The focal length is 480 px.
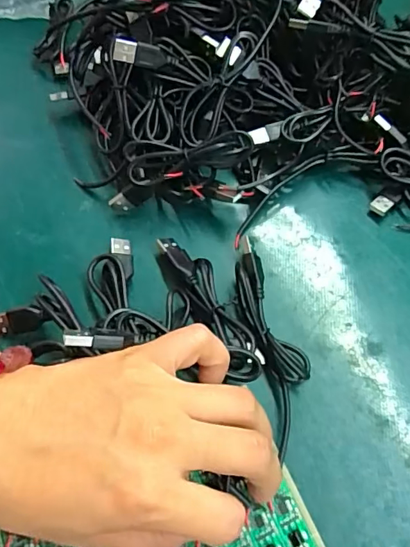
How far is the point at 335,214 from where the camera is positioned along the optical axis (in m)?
0.323

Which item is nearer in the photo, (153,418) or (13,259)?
(153,418)

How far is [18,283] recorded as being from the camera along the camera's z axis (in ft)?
0.988

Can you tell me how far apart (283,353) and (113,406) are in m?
0.108

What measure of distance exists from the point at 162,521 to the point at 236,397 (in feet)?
0.187

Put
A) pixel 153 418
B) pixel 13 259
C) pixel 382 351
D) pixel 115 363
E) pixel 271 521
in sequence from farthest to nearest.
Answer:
pixel 13 259 → pixel 382 351 → pixel 271 521 → pixel 115 363 → pixel 153 418

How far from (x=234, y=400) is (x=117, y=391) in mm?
51

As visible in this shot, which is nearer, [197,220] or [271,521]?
[271,521]

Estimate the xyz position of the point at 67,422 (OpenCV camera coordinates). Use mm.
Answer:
(-54, 58, 200)

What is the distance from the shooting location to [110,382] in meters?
0.212

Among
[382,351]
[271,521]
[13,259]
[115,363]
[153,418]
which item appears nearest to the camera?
[153,418]

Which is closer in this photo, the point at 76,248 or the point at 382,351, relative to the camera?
the point at 382,351

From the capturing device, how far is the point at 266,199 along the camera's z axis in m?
0.323

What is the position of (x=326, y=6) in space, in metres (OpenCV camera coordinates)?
(0.082, -0.180, 0.311)

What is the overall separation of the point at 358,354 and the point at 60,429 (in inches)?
6.67

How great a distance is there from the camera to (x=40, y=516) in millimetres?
190

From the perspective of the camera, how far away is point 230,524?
0.200 metres

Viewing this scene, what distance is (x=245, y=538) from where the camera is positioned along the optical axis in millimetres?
243

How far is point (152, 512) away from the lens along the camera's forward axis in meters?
0.187

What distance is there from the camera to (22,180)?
34.0 centimetres

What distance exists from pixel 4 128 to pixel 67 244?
0.120 meters

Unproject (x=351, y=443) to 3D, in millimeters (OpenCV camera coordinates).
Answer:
(79, 90, 262)

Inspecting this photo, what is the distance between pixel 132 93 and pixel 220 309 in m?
0.158
